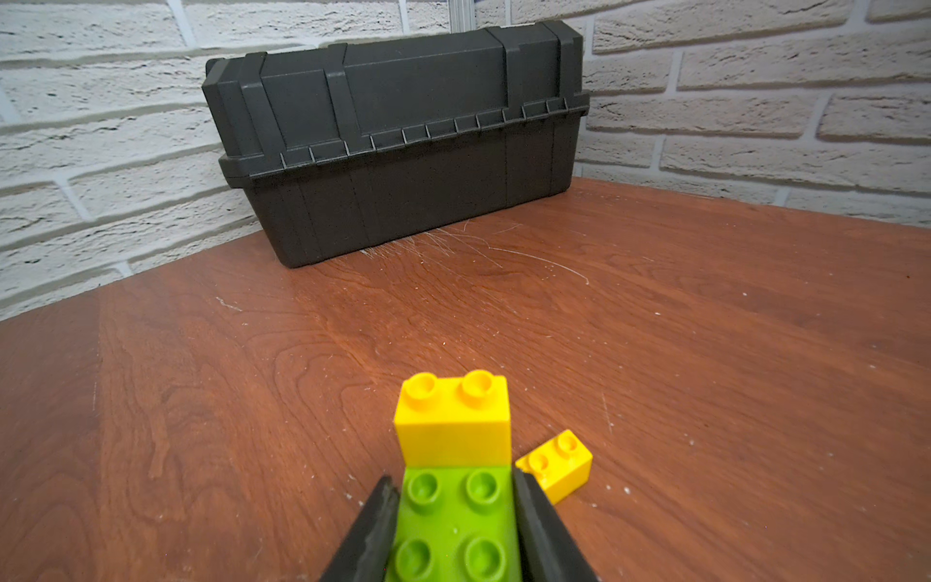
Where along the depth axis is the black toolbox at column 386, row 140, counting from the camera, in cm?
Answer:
~33.3 centimetres
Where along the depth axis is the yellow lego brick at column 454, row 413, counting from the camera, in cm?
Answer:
~8.0 centimetres
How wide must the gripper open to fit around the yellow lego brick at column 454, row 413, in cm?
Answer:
~2.9 centimetres
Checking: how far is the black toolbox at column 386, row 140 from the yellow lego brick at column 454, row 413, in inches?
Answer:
~12.5 inches
